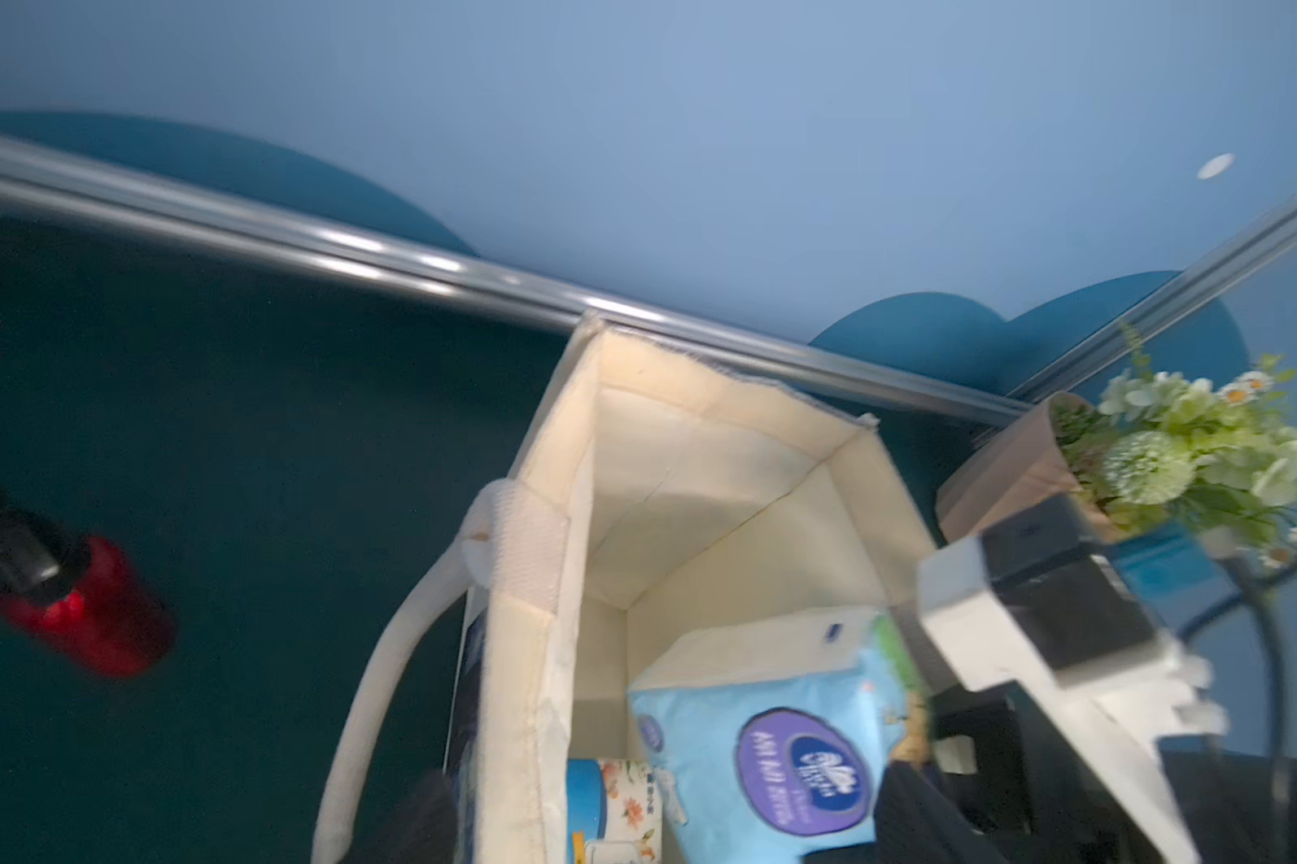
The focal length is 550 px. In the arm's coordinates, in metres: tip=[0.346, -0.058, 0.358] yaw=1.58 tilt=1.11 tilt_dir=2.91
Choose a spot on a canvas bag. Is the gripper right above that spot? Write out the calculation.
Canvas bag: at (695, 500)
Where the gripper would land: (543, 798)
Gap right in the picture ≈ 0.091 m
Gap up in the picture ≈ 0.148 m
Picture right, in the arm's axes = (cos(yaw), sin(yaw)) = (cos(1.58), sin(1.58)) = (-0.009, 1.000)
Picture up, in the arm's axes = (-sin(yaw), cos(yaw)) = (-1.000, -0.009)
Move = gap right × picture right + gap up × picture up = 0.091 × (-0.009, 1.000) + 0.148 × (-1.000, -0.009) = (-0.149, 0.090) m
Target = tip + move = (0.346, -0.058) + (-0.149, 0.090) = (0.197, 0.032) m
Distance to move = √((-0.149)² + 0.090²) = 0.174 m
Lined up (within 0.02 m)? 0.174 ≥ 0.02, so no
